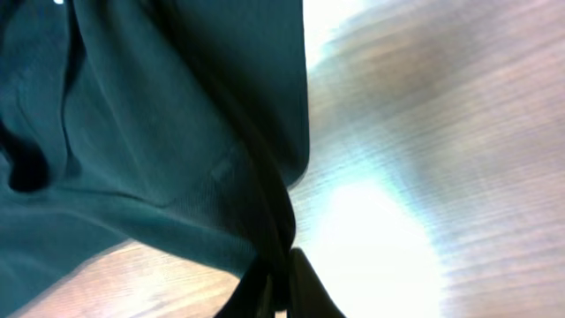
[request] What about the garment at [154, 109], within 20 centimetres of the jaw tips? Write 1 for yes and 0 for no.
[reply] 1
